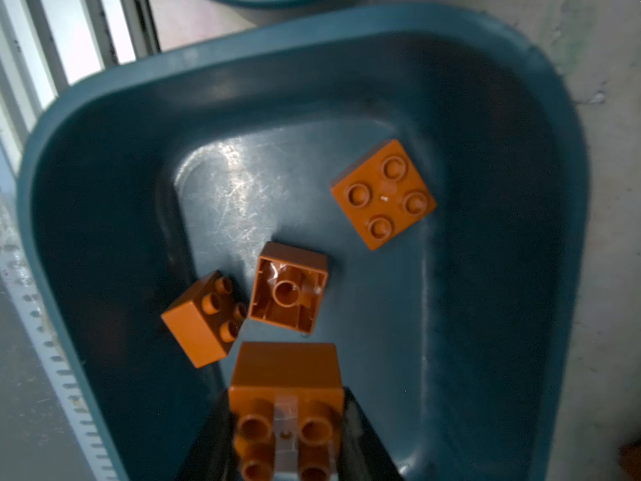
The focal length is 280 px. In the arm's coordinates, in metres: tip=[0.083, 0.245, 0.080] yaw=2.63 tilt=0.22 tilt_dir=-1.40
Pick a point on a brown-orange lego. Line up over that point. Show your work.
Brown-orange lego: pixel (284, 370)
Going straight down, the gripper lands at: (278, 403)
Offset right in the image ≈ 0.002 m
Offset up in the image ≈ 0.017 m
Image right, in the arm's axes = (cos(yaw), sin(yaw)) = (cos(2.63), sin(2.63)) = (-0.872, 0.490)
Image up, in the arm's axes = (-sin(yaw), cos(yaw)) = (-0.490, -0.872)
Move = offset right * image right + offset up * image up = 0.002 * (-0.872, 0.490) + 0.017 * (-0.490, -0.872) = (-0.010, -0.014) m
Goal = tip + move = (0.083, 0.245) + (-0.010, -0.014) = (0.073, 0.231) m
Distance to move = sqrt((-0.010)^2 + (-0.014)^2) = 0.017 m
Lined up before moving (within 0.02 m)? 0.017 < 0.02, so yes
